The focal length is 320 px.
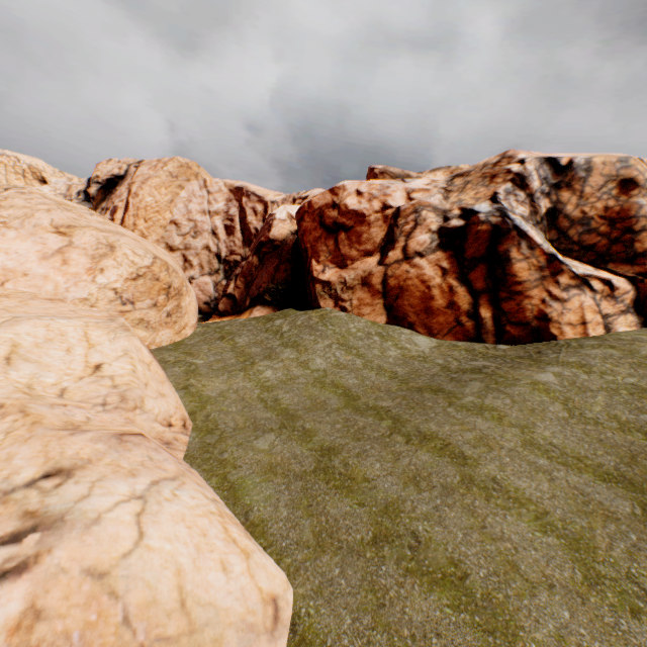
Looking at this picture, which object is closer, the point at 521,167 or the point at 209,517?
the point at 209,517

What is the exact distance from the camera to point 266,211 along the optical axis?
48.2 meters

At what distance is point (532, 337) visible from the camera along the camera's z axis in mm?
20219

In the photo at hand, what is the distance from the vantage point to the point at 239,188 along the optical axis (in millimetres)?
54594

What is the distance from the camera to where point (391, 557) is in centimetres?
714

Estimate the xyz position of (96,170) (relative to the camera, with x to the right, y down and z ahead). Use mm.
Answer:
(-45777, -30892, 65250)

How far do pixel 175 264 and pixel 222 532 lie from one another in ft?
82.5

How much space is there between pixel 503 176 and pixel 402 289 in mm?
10712

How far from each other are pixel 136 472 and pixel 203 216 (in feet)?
178

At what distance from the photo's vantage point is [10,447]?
255 inches

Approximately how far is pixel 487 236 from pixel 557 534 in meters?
17.8

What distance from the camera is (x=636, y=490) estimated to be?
873cm

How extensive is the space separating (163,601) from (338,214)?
1026 inches

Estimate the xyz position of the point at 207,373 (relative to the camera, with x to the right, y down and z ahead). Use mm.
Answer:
(-6234, 2695, 17422)

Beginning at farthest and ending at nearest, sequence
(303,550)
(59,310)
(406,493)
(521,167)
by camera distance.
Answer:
(521,167), (59,310), (406,493), (303,550)

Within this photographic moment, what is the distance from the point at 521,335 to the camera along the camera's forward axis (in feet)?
67.2

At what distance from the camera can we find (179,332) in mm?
24094

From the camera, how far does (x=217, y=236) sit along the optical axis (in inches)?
2079

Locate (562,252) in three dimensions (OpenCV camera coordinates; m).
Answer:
(16.10, -4.80, 21.78)

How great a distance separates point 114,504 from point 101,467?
108 centimetres

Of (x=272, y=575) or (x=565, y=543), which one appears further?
(x=565, y=543)

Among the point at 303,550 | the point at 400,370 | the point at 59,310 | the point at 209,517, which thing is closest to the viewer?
the point at 209,517

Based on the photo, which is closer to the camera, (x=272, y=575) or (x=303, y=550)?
(x=272, y=575)
